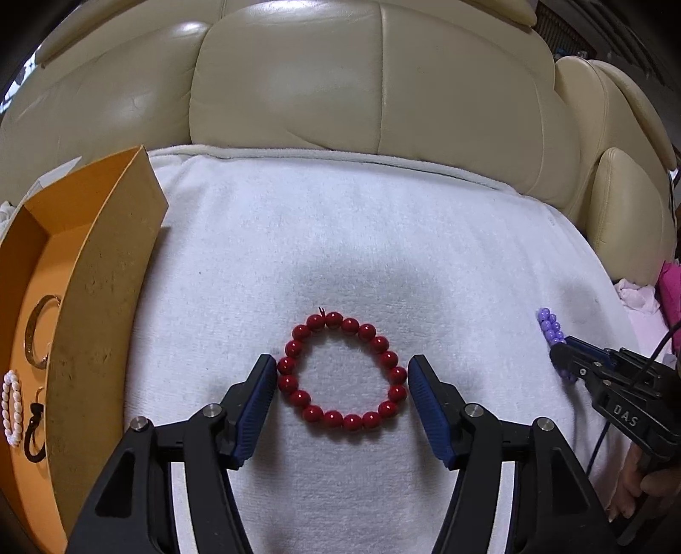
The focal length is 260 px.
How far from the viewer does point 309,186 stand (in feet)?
0.720

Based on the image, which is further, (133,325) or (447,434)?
(133,325)

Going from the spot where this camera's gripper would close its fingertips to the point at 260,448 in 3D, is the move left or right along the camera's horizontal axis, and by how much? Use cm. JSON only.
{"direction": "left", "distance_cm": 3.7}

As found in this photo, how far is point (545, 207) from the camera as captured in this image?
0.985ft

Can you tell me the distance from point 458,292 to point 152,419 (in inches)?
8.13

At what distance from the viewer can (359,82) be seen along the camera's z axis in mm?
219

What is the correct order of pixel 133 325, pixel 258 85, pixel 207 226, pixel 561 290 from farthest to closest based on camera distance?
pixel 258 85
pixel 561 290
pixel 207 226
pixel 133 325

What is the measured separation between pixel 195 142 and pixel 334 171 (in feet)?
0.660

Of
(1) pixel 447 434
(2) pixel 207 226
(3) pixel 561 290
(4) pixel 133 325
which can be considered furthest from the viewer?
(3) pixel 561 290

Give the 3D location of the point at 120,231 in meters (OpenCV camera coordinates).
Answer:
(-0.127, -0.036, 0.108)

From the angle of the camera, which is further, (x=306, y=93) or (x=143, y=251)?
(x=306, y=93)

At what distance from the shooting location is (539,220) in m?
0.268

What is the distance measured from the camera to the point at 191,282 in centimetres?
14.7

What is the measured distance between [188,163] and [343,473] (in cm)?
31.5

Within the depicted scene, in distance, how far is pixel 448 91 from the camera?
22.7 cm

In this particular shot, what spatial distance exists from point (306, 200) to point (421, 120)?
0.577ft

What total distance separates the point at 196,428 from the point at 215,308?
87 mm

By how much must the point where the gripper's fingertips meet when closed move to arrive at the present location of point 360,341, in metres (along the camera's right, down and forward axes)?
(0.011, -0.009, 0.008)

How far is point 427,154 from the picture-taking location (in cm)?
27.0

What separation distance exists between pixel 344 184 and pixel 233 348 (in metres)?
0.173

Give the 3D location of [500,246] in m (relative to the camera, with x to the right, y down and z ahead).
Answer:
(0.152, -0.043, 0.212)

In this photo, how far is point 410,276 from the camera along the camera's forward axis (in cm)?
17.1

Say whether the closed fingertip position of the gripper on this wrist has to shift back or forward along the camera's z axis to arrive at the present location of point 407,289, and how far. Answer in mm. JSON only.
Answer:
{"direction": "forward", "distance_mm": 34}

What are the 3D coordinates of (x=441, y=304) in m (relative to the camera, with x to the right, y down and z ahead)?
(0.065, 0.008, 0.161)

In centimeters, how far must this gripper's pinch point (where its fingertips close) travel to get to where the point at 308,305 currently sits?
3.7

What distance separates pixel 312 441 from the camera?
108 mm

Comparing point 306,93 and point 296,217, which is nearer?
point 296,217
